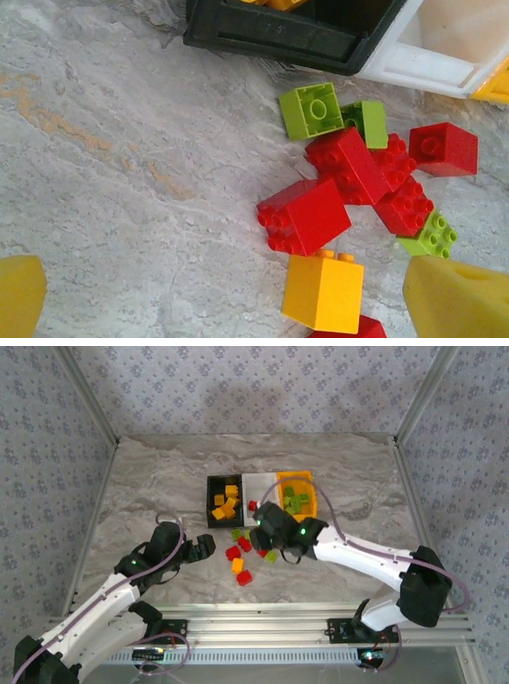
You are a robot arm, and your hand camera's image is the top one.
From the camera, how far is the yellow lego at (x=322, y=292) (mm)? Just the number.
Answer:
199
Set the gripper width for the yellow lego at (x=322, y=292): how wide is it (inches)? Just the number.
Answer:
1.7
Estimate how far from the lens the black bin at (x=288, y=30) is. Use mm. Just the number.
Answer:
204
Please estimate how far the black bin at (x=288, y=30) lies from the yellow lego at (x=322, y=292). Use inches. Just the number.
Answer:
5.8
